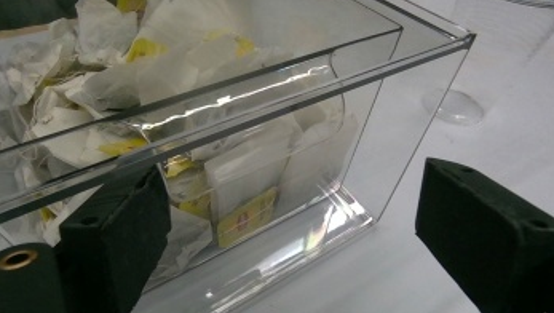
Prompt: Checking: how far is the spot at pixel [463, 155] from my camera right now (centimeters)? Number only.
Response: 24.6

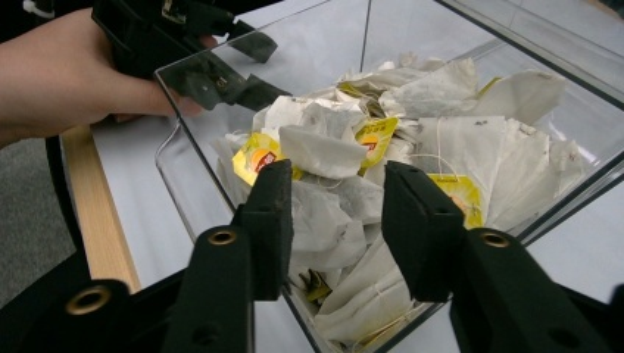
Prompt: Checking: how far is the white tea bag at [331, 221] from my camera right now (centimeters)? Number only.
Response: 12.2

